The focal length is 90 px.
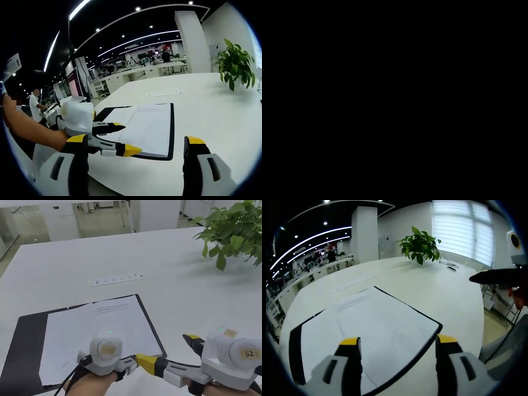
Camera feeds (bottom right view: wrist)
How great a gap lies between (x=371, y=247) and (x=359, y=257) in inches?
21.13

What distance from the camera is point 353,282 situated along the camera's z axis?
1.414 ft

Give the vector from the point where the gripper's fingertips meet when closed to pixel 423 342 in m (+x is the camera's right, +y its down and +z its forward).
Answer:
(0.046, 0.030, 0.033)

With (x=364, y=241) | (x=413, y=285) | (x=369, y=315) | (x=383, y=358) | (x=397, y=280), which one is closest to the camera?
(x=383, y=358)

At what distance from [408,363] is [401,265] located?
0.741 meters

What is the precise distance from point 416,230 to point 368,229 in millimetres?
2304

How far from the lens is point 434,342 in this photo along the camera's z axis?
157mm

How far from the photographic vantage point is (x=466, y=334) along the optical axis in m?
0.157

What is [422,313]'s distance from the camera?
0.773 feet

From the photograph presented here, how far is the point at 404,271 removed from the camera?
562 mm

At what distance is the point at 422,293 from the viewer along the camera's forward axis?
0.326 meters

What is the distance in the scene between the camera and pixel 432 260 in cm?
73.1

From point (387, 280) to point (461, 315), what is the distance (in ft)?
1.201

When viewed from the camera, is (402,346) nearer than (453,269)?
Yes

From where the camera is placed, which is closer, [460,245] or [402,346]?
[402,346]

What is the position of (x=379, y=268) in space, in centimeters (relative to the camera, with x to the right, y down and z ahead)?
(-15.2, -24.6, 67.2)

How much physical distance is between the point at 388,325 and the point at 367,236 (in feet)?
9.494

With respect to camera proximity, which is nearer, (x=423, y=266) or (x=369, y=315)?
(x=369, y=315)

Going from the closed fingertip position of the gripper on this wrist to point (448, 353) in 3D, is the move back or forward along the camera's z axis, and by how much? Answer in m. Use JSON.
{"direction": "back", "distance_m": 0.057}

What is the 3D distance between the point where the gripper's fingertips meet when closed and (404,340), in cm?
4.8

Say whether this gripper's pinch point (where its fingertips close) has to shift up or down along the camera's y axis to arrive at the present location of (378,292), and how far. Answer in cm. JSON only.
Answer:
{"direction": "up", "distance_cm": 7.6}

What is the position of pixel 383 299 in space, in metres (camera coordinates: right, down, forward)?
(-0.047, 0.007, 0.274)

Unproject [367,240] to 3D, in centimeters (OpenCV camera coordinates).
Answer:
(-96.2, -179.9, 214.8)

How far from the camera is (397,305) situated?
24.7cm

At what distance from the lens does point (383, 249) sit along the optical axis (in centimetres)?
307.2

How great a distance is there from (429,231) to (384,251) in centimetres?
196.5

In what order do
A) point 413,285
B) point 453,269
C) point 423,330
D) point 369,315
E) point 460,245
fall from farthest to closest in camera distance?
point 460,245 > point 453,269 > point 413,285 > point 369,315 > point 423,330
